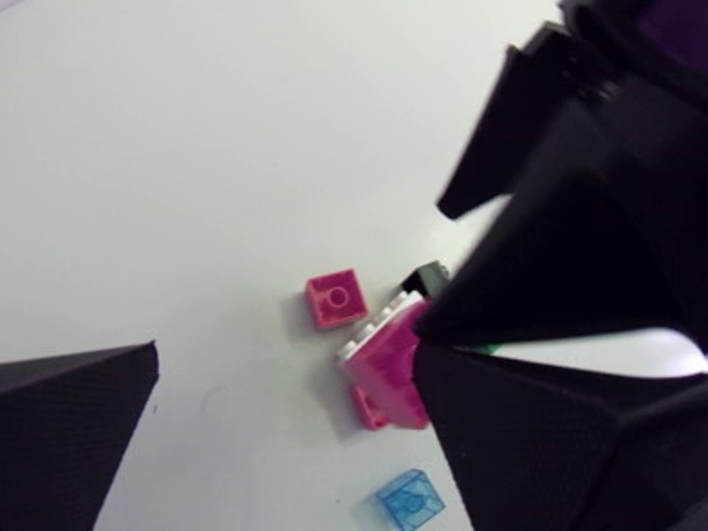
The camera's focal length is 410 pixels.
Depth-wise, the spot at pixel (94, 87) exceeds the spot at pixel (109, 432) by 22.5 centimeters.
